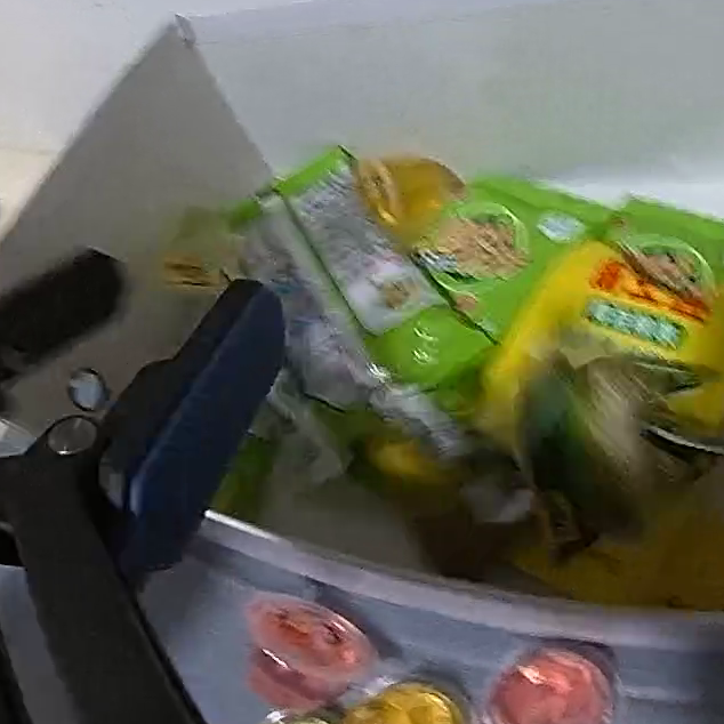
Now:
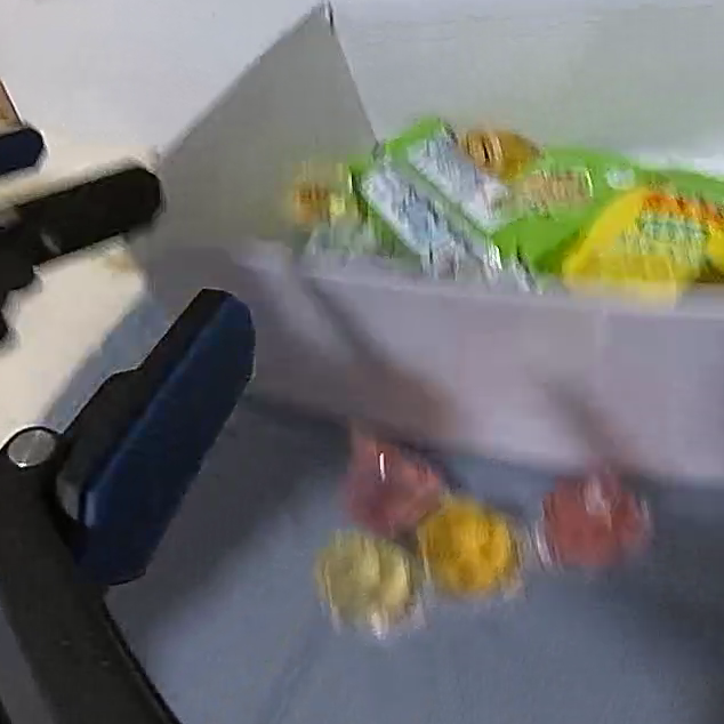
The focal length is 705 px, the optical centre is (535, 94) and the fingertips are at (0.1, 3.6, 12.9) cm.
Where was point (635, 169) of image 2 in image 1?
[581, 212]
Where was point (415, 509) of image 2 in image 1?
[337, 679]
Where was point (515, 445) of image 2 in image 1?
[455, 599]
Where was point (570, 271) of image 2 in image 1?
[497, 383]
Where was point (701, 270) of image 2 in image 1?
[676, 376]
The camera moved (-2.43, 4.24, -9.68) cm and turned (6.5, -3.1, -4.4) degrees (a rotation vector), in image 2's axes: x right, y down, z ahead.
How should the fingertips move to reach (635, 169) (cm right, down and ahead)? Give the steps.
In image 1: (581, 212)
Lens distortion: small
Without the rotation = (581, 212) rotated by (-6.5, 3.1, 4.4) degrees = (609, 302)
Shift in y = 302 - 169 = 133 px
Pixels from centre = 302 - 94 = 208 px
Depth = (focal length * move down - pixels from centre * move ahead) / shift = (705 * 4.24 - 208 * (-9.68)) / 133 = (2989.2 - (-2013.44)) / 133 = 5002.64 / 133 = 37.6 cm
Right of the camera = (x - centre x) * depth / focal length = (635 - 535) * 37.6 / 705 = 5.3 cm
Down from the camera = (y - centre y) * depth / focal length = (169 - 94) * 37.6 / 705 = 4.0 cm
Offset = (right, down, depth) - fingertips = (5.3, 4.0, 37.6) - (0.1, 3.6, 12.9) = (5.2, 0.4, 24.7) cm
Would closing now pinch that exact spot? no
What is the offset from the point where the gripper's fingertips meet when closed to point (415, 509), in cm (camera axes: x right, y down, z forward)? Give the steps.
In image 1: (337, 679)
Lens distortion: too large to triangulate
Estimated depth ~ 24.2 cm
Right of the camera ~ -4.8 cm
Down from the camera ~ 16.5 cm
Offset = (right, down, depth) - fingertips = (-4.8, 16.5, 24.2) - (0.1, 3.6, 12.9) = (-4.9, 12.9, 11.3) cm
Would closing now pinch that exact spot? no
